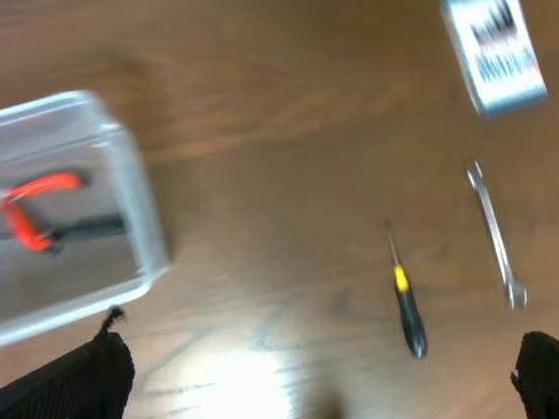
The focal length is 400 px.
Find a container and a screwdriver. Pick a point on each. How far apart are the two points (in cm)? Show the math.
Container: at (52, 134), depth ≈ 41.8 cm
Screwdriver: at (408, 308), depth ≈ 43.9 cm
Gap across the image ≈ 41.9 cm
Depth gap = 43.9 − 41.8 = 2.1 cm
Total distance = √(gap across the image² + depth gap²) = √(41.9² + 2.1²) = 42.0 cm
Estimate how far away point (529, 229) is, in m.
0.462
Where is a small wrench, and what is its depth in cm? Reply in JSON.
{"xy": [516, 290], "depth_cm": 45.8}
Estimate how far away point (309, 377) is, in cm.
44.5
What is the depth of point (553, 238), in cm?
46.4
